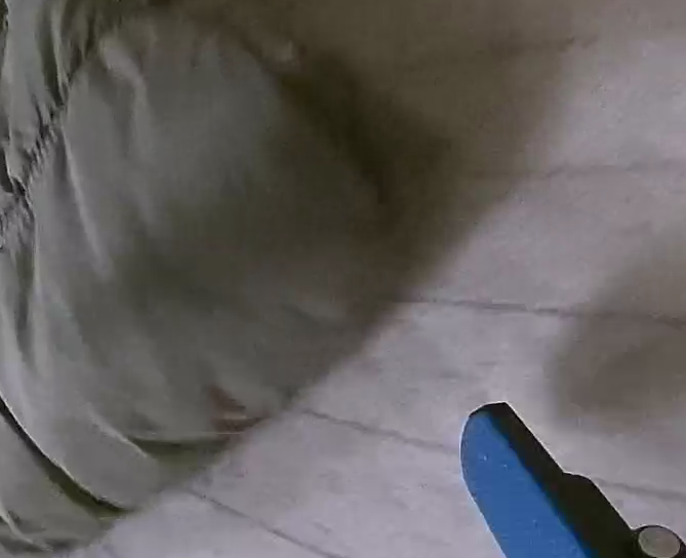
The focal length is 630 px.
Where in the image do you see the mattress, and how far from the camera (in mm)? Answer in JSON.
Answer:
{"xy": [623, 27], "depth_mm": 154}

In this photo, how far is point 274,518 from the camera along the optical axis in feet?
0.57

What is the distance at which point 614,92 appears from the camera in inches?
5.97

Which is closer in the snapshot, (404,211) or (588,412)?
(588,412)

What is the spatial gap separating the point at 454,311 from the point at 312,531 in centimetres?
7.1

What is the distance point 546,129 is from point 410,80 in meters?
0.05

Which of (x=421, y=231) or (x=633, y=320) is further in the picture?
(x=421, y=231)

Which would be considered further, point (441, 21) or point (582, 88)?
point (441, 21)

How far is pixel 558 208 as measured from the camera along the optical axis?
0.505 ft

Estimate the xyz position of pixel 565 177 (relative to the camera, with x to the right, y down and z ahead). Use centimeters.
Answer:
(5.8, -2.4, 15.5)

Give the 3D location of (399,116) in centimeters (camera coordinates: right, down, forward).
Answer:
(1.8, -4.9, 18.9)

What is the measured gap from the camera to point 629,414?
0.13 metres

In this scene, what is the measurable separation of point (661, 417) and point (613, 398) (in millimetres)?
13

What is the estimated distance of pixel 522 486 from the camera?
0.10 m

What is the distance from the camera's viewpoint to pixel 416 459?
15.7cm

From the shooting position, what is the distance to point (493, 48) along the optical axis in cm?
17.6

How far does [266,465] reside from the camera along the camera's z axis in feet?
0.60

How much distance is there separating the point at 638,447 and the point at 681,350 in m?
0.02
